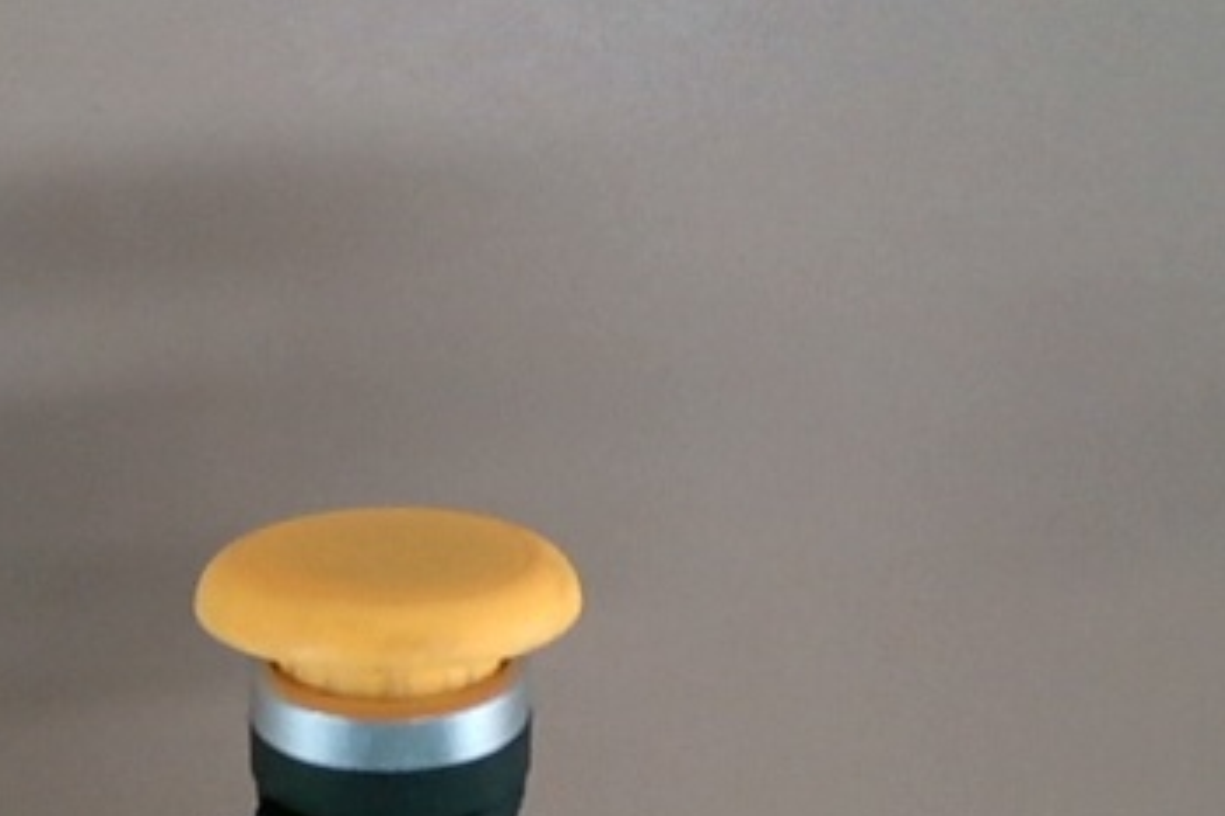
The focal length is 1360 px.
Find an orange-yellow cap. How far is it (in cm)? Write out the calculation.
Pixel: (379, 604)
Edges: (197, 604), (579, 604)
Size in pixels = 579 - 197 = 382 px
Real size: about 3.7 cm
Depth = focal length * real size / size in pixels = 1360 * 3.7 / 382 = 13.2 cm
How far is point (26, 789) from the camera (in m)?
0.377
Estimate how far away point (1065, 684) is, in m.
0.393
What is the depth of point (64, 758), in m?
0.376
